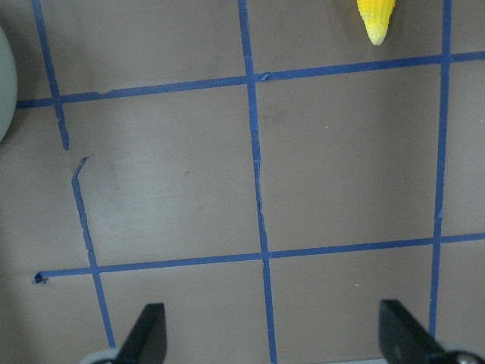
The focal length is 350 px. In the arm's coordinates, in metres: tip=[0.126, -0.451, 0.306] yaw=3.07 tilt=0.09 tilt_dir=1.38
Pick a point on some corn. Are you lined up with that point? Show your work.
Corn: pixel (376, 22)
Spot straight below the gripper: (256, 179)
Offset right in the image: about 0.135 m
Offset up in the image: about 0.183 m
Image right, in the arm's axes = (cos(yaw), sin(yaw)) = (cos(3.07), sin(3.07)) = (-0.997, 0.072)
Image up, in the arm's axes = (-sin(yaw), cos(yaw)) = (-0.072, -0.997)
Move = offset right * image right + offset up * image up = 0.135 * (-0.997, 0.072) + 0.183 * (-0.072, -0.997) = (-0.148, -0.173) m
Target = tip + move = (0.126, -0.451) + (-0.148, -0.173) = (-0.022, -0.624) m
Length of the move = sqrt((-0.148)^2 + (-0.173)^2) = 0.228 m
Lined up (within 0.02 m)? 0.228 >= 0.02, so no
